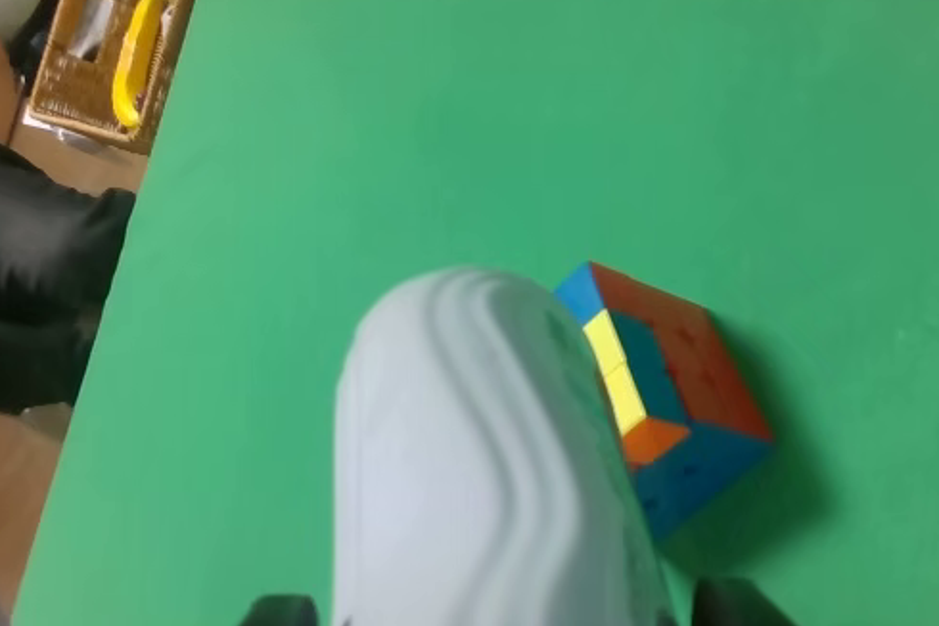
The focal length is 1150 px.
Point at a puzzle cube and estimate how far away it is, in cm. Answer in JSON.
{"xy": [692, 429], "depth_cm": 31.1}
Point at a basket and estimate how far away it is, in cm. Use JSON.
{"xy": [71, 98], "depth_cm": 192.7}
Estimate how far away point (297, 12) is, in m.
0.63
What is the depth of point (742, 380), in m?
0.34
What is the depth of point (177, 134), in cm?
70.9
